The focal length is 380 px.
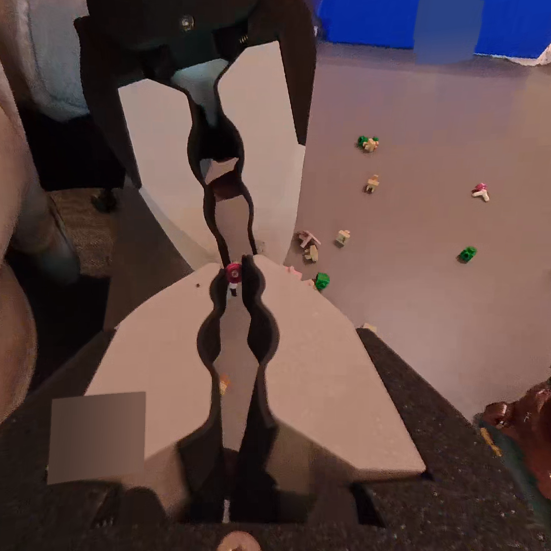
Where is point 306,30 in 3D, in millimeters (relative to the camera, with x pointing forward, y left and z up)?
(149, -10, 90)

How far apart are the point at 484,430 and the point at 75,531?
218 mm

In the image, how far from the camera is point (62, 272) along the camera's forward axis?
0.341m

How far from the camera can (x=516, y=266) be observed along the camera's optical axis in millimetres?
293

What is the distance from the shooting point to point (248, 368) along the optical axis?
8.19 inches

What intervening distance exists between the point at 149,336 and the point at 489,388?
0.214m

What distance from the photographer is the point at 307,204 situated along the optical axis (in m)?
0.295

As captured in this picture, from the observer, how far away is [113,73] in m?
0.149

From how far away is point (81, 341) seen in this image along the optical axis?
317mm

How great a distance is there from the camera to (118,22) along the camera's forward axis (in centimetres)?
14.5

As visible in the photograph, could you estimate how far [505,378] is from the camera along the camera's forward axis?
235 millimetres

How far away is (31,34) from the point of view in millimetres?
231

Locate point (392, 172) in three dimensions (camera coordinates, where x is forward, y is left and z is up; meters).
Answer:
(0.335, -0.094, 0.084)

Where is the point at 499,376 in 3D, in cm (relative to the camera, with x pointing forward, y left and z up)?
(23.5, -13.0, -6.2)
